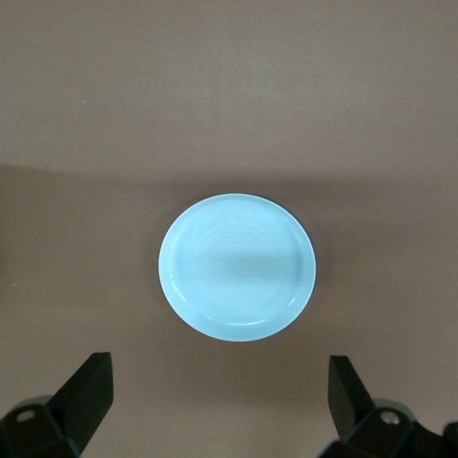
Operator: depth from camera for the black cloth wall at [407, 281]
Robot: I don't see the black cloth wall anywhere in the frame.
